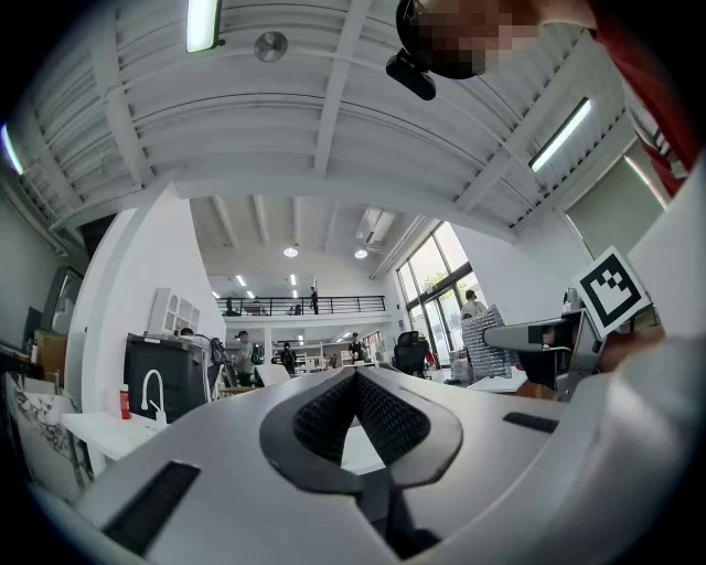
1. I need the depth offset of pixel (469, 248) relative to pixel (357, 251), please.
Approx. -285cm.
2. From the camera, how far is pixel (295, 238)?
Approx. 638cm.
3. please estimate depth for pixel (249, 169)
Approx. 115cm.
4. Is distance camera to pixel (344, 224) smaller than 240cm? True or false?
False.
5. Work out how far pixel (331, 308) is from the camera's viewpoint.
Approx. 661cm.
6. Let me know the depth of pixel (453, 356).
Approx. 317cm.
